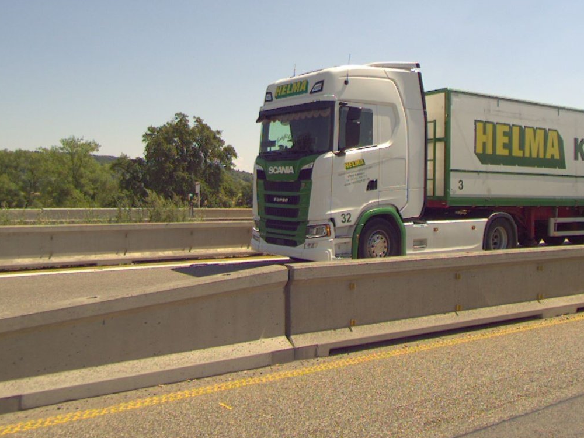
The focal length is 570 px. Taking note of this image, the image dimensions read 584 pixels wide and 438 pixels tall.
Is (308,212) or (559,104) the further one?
(559,104)

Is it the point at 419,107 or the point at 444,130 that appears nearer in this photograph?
the point at 419,107

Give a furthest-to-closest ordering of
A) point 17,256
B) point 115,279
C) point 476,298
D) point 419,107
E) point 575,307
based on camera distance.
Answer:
point 419,107 → point 17,256 → point 115,279 → point 575,307 → point 476,298

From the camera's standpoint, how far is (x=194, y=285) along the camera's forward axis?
30.3 feet

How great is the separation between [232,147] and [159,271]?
52712mm

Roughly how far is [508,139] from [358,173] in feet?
15.2

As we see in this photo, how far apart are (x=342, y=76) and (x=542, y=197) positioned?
637cm

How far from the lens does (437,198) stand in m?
11.9

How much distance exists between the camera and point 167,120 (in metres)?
62.8

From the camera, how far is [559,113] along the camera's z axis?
14.5 meters

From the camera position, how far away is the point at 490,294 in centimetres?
679

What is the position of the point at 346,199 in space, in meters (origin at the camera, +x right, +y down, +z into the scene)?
(0.97, -0.35, 10.59)

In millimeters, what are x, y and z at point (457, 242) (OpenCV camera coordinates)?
(3453, 458, 12371)

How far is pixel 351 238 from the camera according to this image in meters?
10.7

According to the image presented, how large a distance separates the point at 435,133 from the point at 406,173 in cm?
117

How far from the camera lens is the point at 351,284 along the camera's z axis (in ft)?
18.1

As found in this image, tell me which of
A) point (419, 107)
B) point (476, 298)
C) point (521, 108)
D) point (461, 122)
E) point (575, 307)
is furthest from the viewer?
point (521, 108)

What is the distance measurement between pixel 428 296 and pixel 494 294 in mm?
1102

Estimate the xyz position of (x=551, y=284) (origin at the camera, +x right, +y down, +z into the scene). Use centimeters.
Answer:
(323, 78, 750)

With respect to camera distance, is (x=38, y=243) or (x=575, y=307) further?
(x=38, y=243)

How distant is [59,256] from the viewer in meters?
10.8

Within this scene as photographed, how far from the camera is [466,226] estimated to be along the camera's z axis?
1252cm

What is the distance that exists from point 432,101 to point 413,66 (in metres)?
0.79
